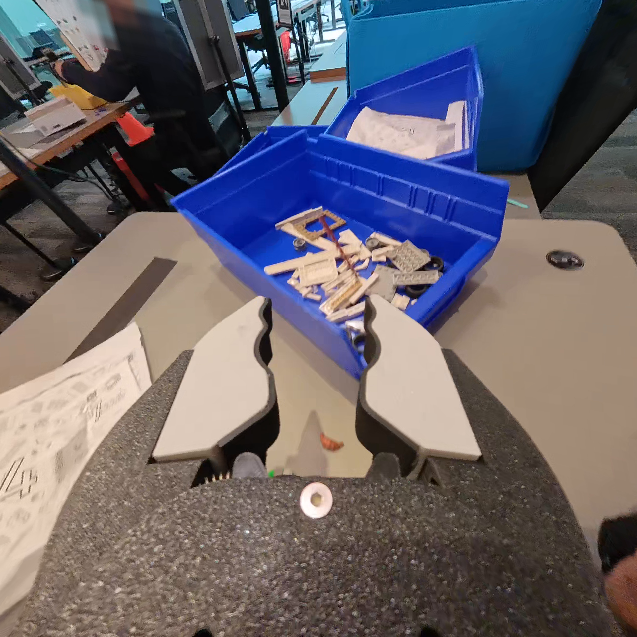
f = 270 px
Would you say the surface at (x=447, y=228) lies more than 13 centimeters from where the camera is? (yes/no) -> Yes
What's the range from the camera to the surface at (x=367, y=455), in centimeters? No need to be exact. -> That's 22 centimeters.
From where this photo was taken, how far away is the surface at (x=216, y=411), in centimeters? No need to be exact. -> It's roughly 7 centimeters from the lens.
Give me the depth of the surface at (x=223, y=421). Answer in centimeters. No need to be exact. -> It's about 7 centimeters away.
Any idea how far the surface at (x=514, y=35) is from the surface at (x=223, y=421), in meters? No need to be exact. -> I get 0.69 meters.
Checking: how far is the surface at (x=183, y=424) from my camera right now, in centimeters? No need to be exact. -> 7 centimeters.
